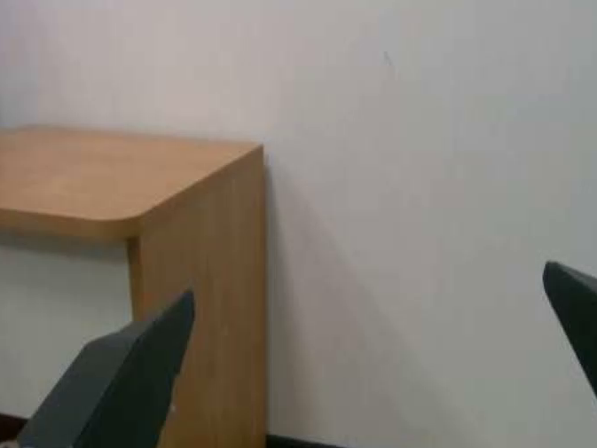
### Camera distance of the spot at column 205, row 434? Measure in m. Reply in plain English.
Around 0.518 m.

### Give the pixel coordinates of the table.
column 70, row 177

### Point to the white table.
No white table in view, so I can't say.

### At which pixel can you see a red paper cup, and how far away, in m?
I can't answer that: there isn't a red paper cup in the photo.

